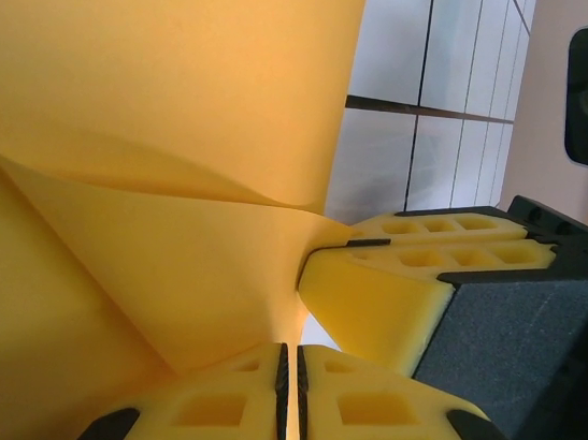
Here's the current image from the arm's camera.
How far does the spot at pixel <469, 350> lie from the point of view of this shot? Give it in inches. -> 3.9
How far is the paper seen at <161, 77> located from the spot at pixel <286, 226>? Give it in inches. -> 2.0
Has the spot at pixel <429, 358> got more than 2.4 inches of space between it and the camera? True or false? -> True
Checking: how far is the paper seen at <161, 77> from my camera right now? Give it in inches. -> 2.8
